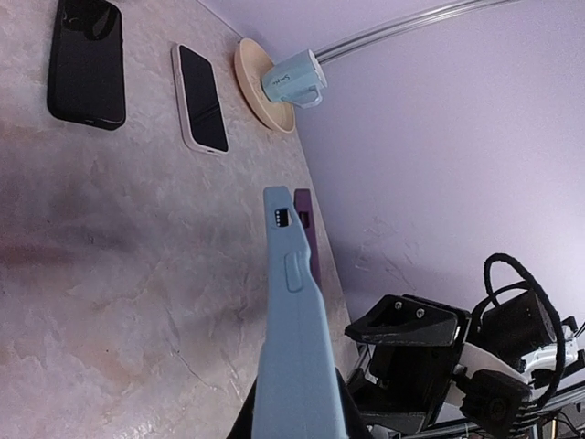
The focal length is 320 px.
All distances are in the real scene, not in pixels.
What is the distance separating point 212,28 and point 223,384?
0.526m

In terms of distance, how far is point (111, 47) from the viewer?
0.241 m

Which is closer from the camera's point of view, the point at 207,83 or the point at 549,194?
the point at 207,83

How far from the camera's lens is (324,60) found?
79.2 centimetres

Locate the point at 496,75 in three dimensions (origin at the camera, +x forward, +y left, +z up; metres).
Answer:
(0.617, -0.489, 0.348)

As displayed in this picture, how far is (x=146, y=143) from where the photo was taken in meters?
0.278

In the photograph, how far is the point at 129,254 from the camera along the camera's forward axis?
228 millimetres

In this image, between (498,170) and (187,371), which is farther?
(498,170)

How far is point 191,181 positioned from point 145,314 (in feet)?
0.500

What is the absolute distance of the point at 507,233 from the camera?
0.614 metres

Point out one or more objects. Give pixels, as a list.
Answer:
- purple phone (307,233)
- case (294,338)

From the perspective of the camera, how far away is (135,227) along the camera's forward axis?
242mm

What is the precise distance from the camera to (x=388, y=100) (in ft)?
2.401

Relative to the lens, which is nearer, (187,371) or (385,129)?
(187,371)

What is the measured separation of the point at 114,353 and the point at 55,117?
17.7cm

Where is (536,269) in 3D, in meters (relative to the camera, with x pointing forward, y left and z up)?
(0.583, -0.550, -0.111)

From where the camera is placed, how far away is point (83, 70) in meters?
0.208

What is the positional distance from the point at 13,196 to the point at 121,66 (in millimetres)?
163
